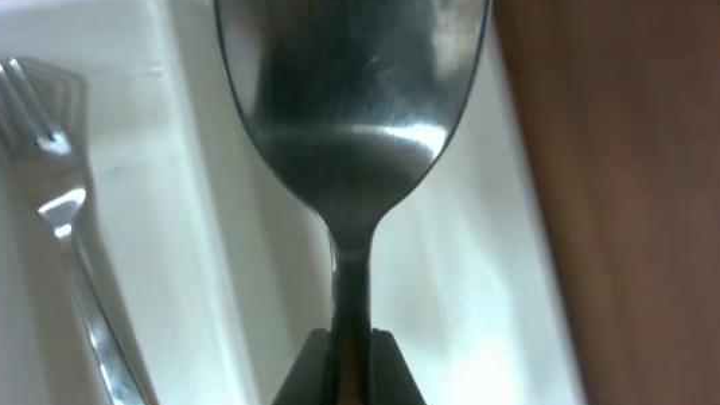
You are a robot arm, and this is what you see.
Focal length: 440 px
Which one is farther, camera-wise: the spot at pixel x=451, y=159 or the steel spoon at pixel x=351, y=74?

spot at pixel x=451, y=159

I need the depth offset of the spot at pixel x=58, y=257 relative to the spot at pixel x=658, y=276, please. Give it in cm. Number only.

-5.7

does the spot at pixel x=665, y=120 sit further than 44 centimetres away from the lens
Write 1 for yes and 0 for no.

0

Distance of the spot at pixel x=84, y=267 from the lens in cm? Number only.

19.2

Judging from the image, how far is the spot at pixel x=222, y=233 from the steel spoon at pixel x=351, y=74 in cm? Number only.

13.3

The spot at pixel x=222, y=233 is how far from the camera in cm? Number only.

19.8

